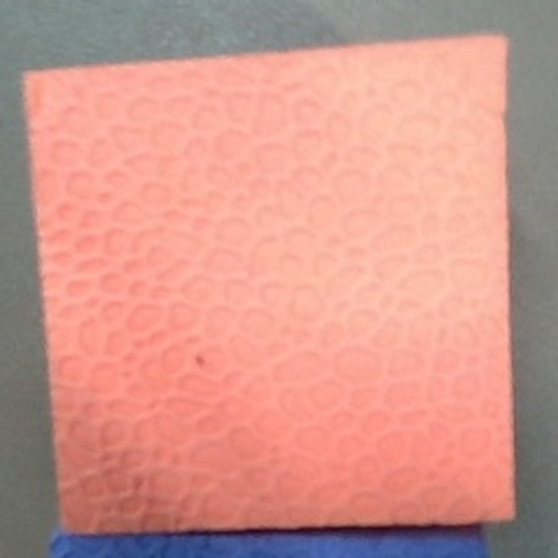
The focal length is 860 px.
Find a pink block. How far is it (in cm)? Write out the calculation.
Position in the image: (279, 230)
Endpoints: (264, 55), (301, 526)
Apparent size = √((301 − 264)² + (526 − 55)²) = 472 px
Actual size ≈ 5.9 cm
Depth = focal length × actual size ÷ apparent size = 860 × 5.9 ÷ 472 = 10.8 cm
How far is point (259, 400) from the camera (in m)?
0.108
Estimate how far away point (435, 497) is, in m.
0.107
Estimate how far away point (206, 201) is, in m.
0.106
